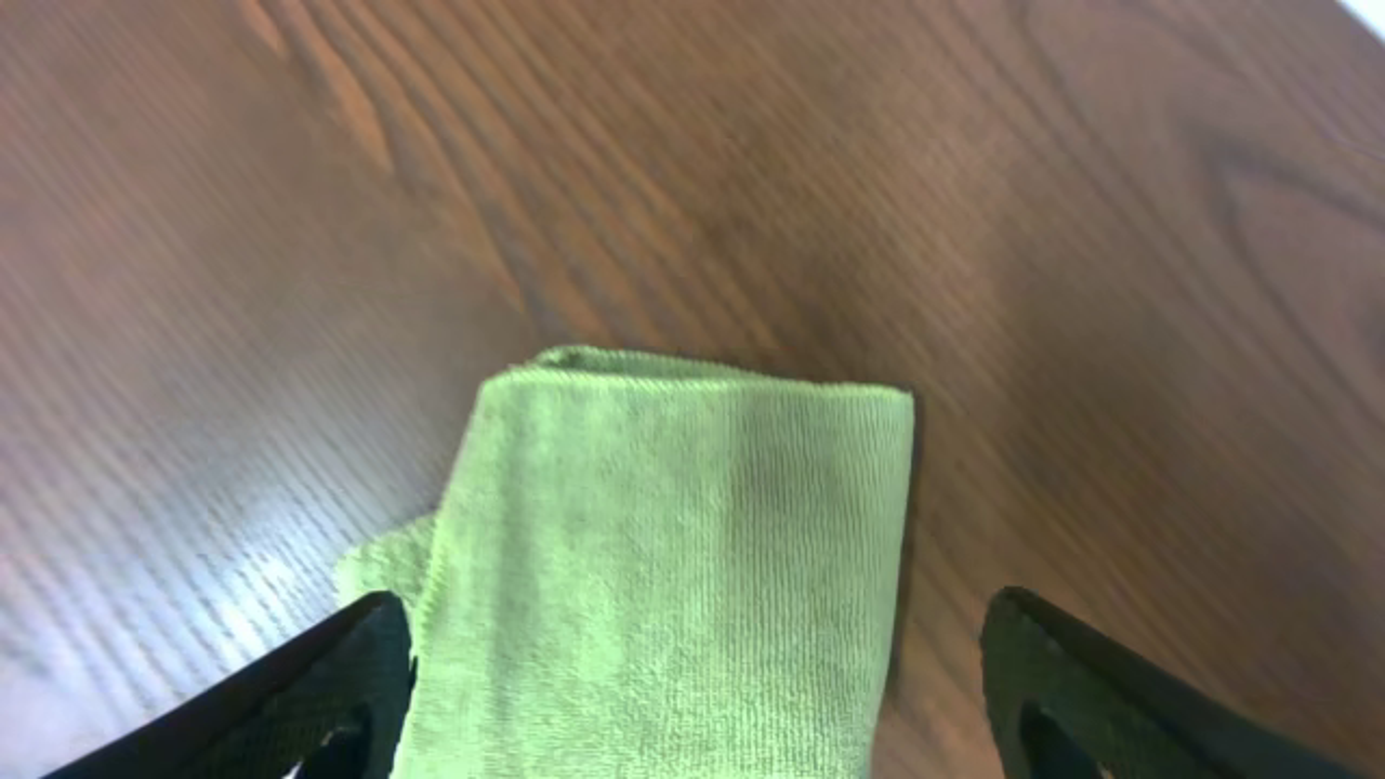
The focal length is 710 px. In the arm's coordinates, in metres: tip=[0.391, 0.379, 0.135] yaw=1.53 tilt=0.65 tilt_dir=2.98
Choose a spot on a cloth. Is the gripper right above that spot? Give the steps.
Cloth: pixel (641, 576)
Where the gripper would land: (648, 584)
Offset right in the picture ≈ -0.002 m
Offset up in the picture ≈ 0.003 m
Picture right, in the arm's axes = (cos(yaw), sin(yaw)) = (cos(1.53), sin(1.53)) = (0.041, 0.999)
Picture up, in the arm's axes = (-sin(yaw), cos(yaw)) = (-0.999, 0.041)
Move = offset right · picture right + offset up · picture up = -0.002 · (0.041, 0.999) + 0.003 · (-0.999, 0.041) = (-0.003, -0.002) m
Goal = tip + move = (0.391, 0.379) + (-0.003, -0.002) = (0.388, 0.377) m
Length of the move = √((-0.003)² + (-0.002)²) = 0.004 m
Lined up (within 0.02 m)? 0.004 < 0.02, so yes
